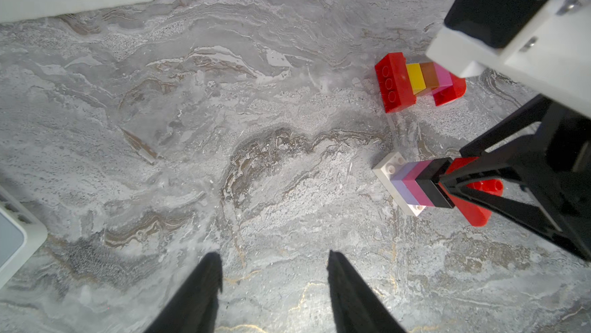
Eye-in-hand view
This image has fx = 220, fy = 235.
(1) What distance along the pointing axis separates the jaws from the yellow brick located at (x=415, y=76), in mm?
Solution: 216 millimeters
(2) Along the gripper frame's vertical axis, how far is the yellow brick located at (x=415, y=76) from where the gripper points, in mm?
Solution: up by 28 millimeters
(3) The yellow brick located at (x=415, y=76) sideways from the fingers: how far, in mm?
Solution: right by 172 millimeters
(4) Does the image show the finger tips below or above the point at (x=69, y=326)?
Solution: above
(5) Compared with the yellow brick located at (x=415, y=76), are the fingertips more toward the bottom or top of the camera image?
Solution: bottom
